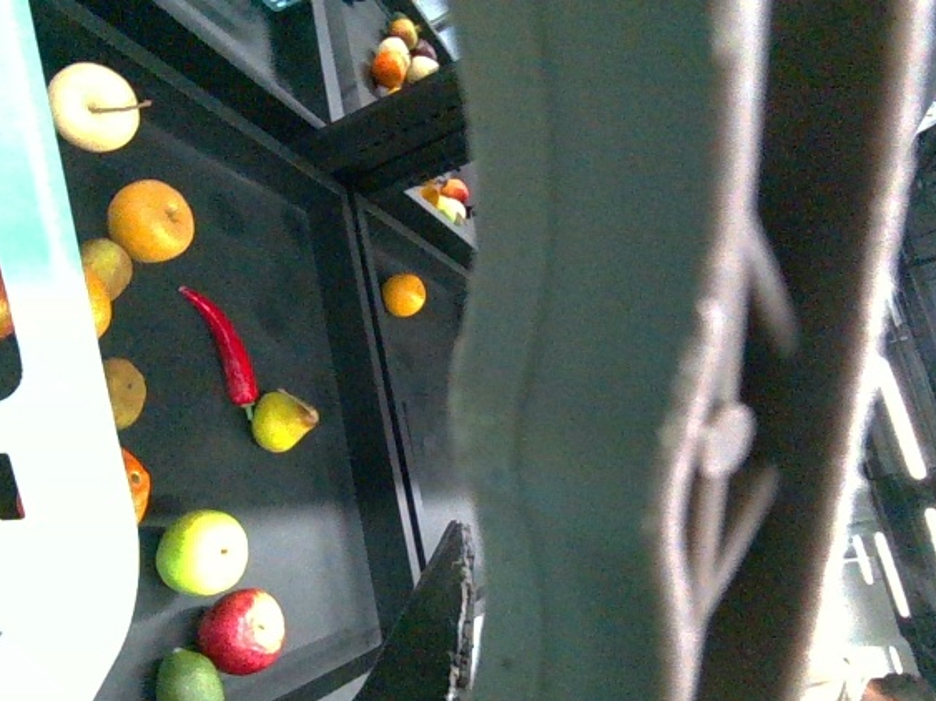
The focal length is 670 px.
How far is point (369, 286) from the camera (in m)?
1.058
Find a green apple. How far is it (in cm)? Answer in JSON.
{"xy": [201, 553], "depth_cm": 60.0}
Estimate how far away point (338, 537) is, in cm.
89.7
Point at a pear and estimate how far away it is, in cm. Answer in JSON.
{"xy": [285, 421], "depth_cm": 76.3}
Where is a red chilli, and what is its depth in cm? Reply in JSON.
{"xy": [225, 348], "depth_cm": 75.5}
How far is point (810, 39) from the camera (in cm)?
7.3
